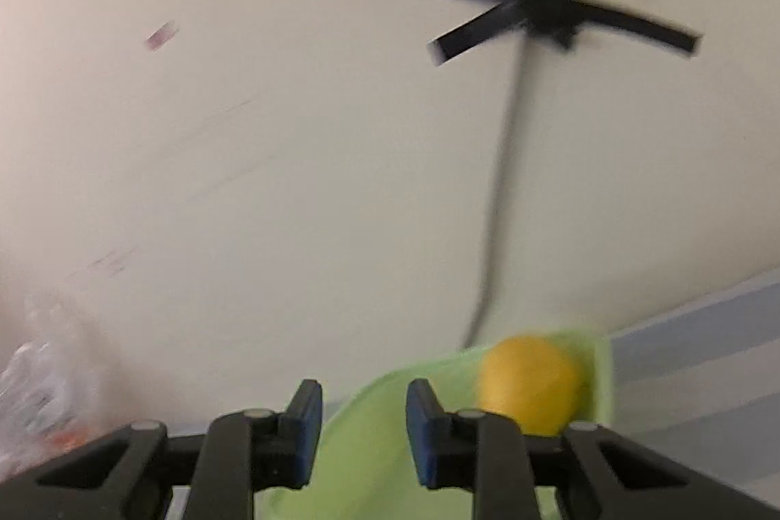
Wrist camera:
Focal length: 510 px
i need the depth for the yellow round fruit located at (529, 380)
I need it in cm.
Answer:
about 25.8 centimetres
